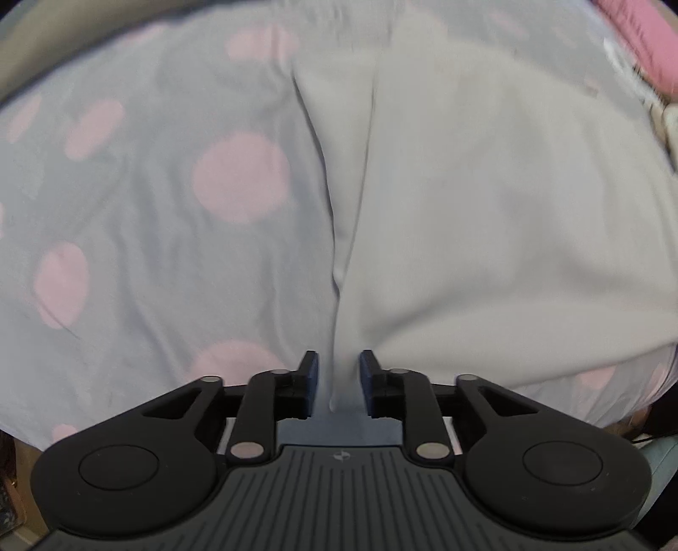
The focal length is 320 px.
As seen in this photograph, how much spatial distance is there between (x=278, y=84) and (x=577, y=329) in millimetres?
316

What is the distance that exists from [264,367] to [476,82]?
31.3cm

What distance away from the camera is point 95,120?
7.72 inches

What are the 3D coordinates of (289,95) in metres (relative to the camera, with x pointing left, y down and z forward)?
(0.040, -0.150, 0.217)

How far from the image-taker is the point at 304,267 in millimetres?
201

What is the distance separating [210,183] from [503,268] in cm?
21.7

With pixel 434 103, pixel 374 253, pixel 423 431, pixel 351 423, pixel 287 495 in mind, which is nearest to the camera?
pixel 287 495

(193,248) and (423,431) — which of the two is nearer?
(423,431)

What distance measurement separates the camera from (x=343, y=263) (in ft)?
0.654

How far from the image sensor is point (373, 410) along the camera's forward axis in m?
0.101

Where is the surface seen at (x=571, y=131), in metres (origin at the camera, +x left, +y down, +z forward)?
(-0.261, -0.173, 0.255)

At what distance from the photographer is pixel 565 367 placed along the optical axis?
19.6 cm

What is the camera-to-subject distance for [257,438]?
67 millimetres

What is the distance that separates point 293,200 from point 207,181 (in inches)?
2.55

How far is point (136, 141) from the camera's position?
0.198 m

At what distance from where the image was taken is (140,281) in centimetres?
18.6

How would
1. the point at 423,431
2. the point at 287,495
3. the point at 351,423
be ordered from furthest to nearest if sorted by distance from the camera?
the point at 351,423 > the point at 423,431 > the point at 287,495

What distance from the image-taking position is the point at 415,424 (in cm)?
7.4

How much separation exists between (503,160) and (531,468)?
9.79 inches

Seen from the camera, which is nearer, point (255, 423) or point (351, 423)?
point (255, 423)

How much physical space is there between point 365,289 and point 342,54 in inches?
8.39

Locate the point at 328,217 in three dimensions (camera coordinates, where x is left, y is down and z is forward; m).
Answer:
(0.008, -0.045, 0.208)

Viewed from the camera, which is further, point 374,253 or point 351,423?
point 374,253
